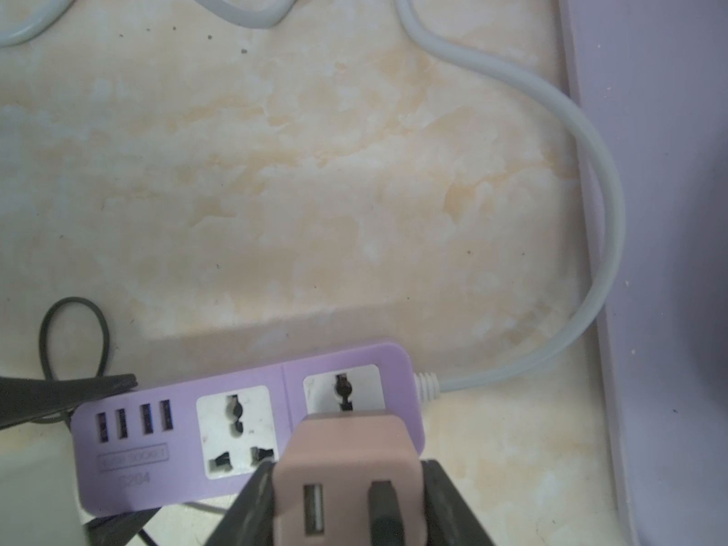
Point <240, 100> vs point <218, 481>: is the first one nearer the camera?
Answer: no
What's the depth of point <687, 506> in this frame? Round it.
Answer: 15 centimetres
Work out which of point <150, 105> and point <367, 352> is closer to the camera.
Answer: point <367, 352>
